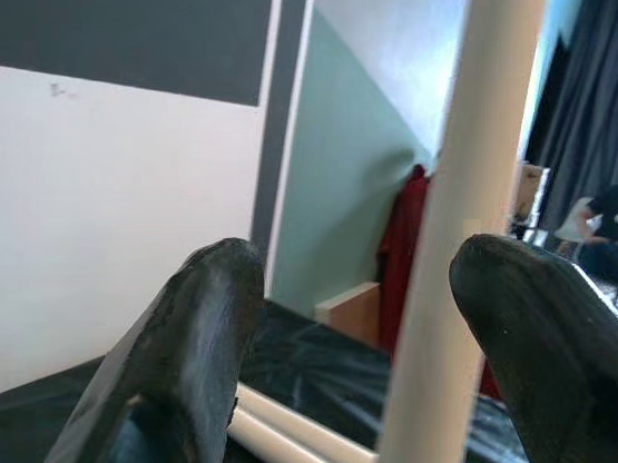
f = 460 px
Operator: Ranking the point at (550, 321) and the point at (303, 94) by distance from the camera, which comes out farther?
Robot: That's the point at (303, 94).
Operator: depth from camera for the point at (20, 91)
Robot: Close to 45.1 centimetres.
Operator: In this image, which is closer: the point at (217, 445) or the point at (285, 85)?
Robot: The point at (217, 445) is the nearer one.
